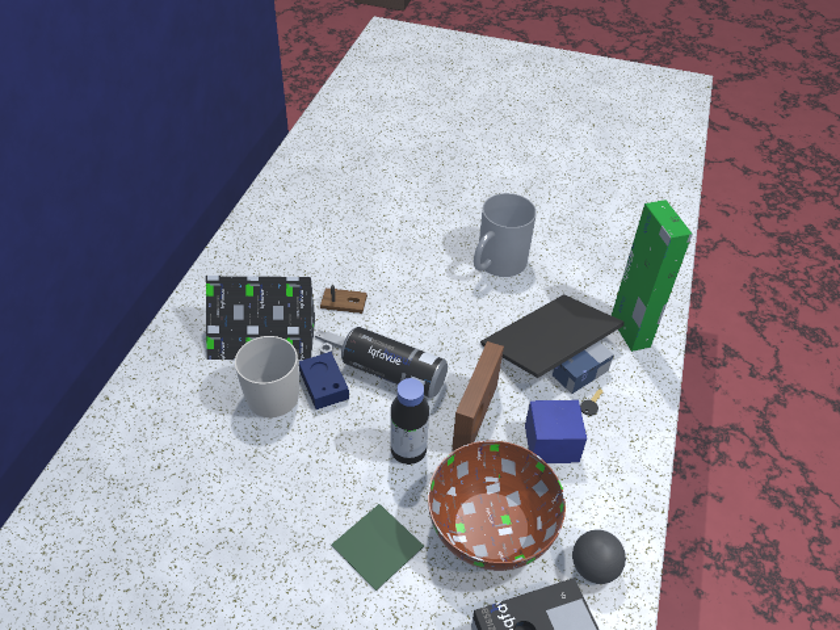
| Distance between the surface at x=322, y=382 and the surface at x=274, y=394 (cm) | 7.3 centimetres |
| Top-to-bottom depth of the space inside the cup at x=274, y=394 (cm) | 7.1 centimetres |
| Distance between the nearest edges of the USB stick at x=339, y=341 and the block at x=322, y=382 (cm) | 2.6 centimetres |
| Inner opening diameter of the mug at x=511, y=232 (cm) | 7.4 centimetres |
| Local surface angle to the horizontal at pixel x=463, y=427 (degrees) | 90 degrees |
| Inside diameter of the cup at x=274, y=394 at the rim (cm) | 7.2 centimetres |
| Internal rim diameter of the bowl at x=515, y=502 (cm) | 14.8 centimetres |
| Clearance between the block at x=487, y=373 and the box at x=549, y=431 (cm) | 5.1 centimetres |
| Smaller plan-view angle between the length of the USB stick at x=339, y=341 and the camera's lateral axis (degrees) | 24 degrees |
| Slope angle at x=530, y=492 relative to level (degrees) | 49 degrees |
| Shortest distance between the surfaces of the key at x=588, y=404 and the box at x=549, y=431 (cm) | 2.5 centimetres |
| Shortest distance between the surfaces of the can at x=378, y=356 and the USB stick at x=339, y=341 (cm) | 0.9 centimetres |
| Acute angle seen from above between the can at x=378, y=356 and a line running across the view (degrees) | 25 degrees |
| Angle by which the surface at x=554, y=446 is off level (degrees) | 90 degrees |
